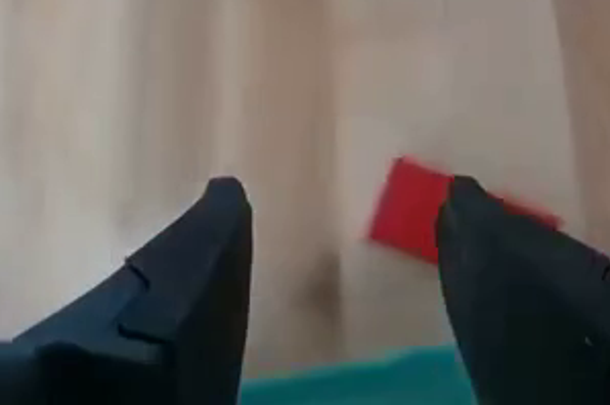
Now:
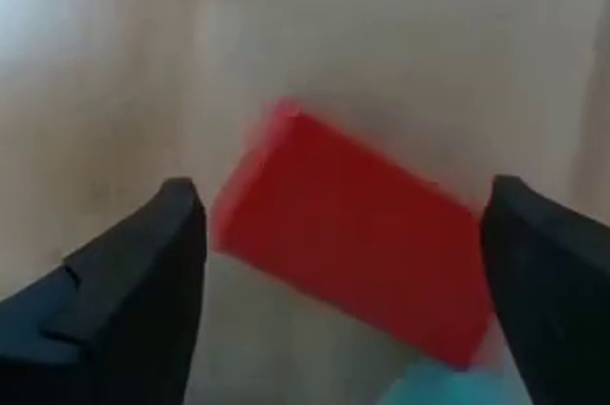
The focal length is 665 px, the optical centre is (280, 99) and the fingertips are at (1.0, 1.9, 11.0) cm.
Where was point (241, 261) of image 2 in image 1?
[389, 247]
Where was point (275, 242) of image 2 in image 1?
[407, 235]
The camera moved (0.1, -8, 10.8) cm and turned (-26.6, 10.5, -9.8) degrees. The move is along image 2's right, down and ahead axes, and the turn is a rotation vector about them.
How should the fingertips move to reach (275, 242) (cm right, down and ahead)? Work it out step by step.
Match in image 1: (407, 235)
Lens distortion: small
With the camera's turn undone = (407, 235) rotated by (26.6, -10.5, 9.8) degrees = (285, -69)
Disparity in y = -69 - 242 = -311 px
Pixels from centre = -69 - 99 = -168 px
Depth = (focal length × move down - pixels from centre × move ahead) / disparity = (665 × (-8) - (-168) × 10.8) / (-311) = (-5320 - (-1814.4)) / (-311) = -3505.6 / (-311) = 11.3 cm
Right of the camera = (x - centre x) × depth / focal length = (275 - 280) × 11.3 / 665 = -0.1 cm
Down from the camera = (y - centre y) × depth / focal length = (242 - 99) × 11.3 / 665 = 2.4 cm
Offset = (right, down, depth) - fingertips = (-0.1, 2.4, 11.3) - (1.0, 1.9, 11.0) = (-1.1, 0.5, 0.3) cm
Would the fingertips close on that exact spot? yes
